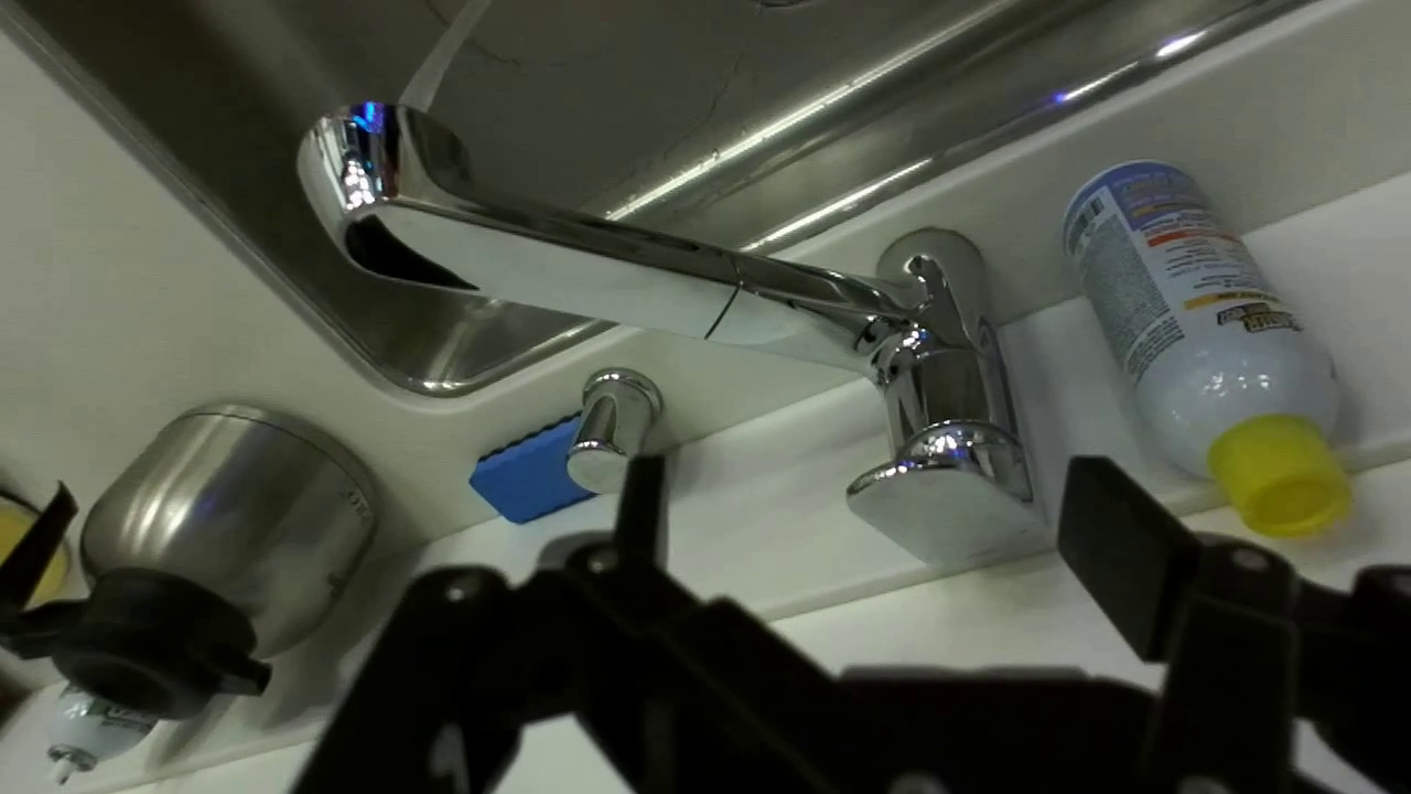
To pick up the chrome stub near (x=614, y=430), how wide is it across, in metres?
0.042
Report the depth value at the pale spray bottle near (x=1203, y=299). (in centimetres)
30.6
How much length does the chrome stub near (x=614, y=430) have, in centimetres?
8.1
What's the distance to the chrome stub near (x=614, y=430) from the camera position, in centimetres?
48.2
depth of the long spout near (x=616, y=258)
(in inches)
11.5
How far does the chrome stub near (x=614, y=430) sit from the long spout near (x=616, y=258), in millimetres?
203
